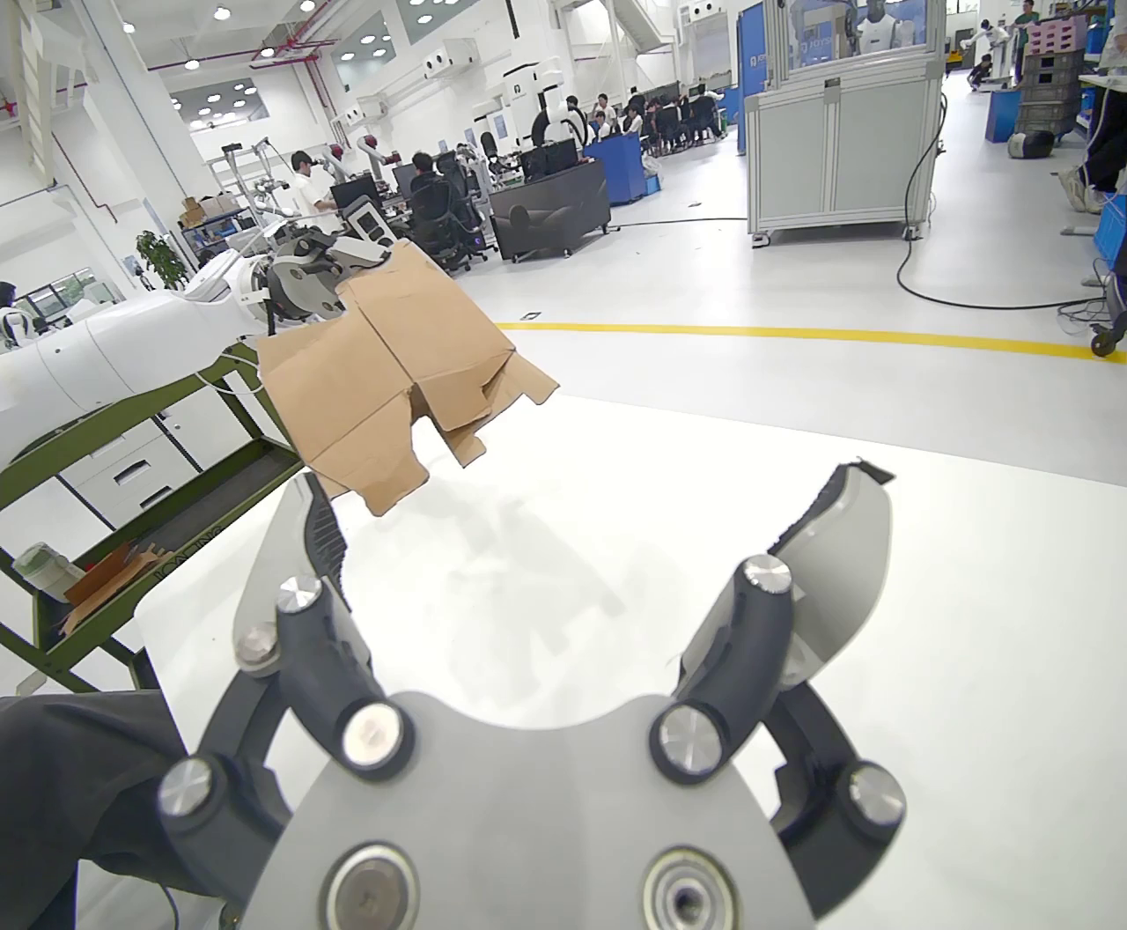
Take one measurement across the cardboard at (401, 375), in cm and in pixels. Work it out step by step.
Real size ≈ 16.1 cm
Edges: (297, 449), (484, 316)
Size in the image = √((484 - 297)² + (449 - 316)²) = 229 px
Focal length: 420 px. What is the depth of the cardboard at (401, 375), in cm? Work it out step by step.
Distance from the camera = focal length × real size / size in the image = 420 × 16.1 / 229 = 29.5 cm
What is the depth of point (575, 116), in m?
3.37
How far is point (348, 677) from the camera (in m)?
0.07
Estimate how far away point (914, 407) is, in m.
1.27
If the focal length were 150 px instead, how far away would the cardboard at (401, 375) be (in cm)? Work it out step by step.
Distance from the camera = focal length × real size / size in the image = 150 × 16.1 / 229 = 10.5 cm
